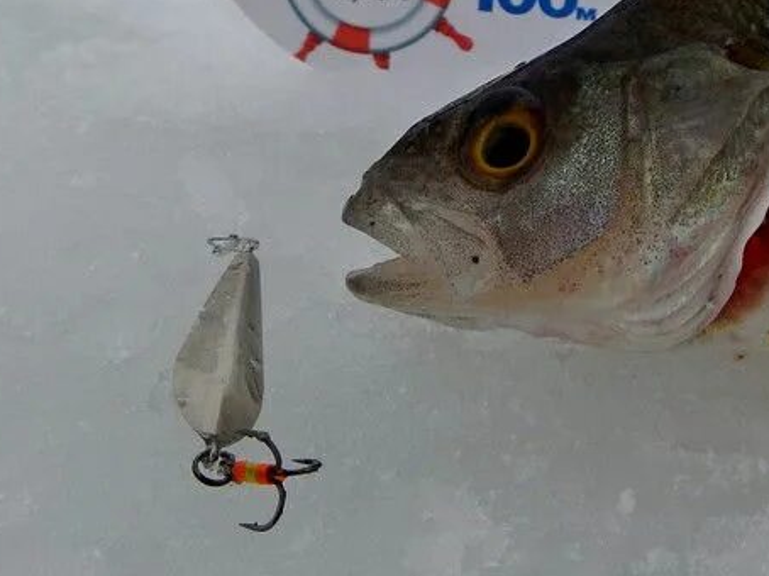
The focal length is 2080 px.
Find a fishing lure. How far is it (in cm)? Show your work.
Position in the image: (231, 382)
Endpoints: (215, 238), (249, 532)
Size in the image = sqrt((249 - 215)**2 + (532 - 238)**2) = 296 px
True size ~ 2.9 cm
Depth = focal length * true size / size in the image = 2080 * 2.9 / 296 = 20.4 cm
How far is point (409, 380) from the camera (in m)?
0.228
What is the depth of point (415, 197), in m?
0.210
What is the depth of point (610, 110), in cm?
20.9
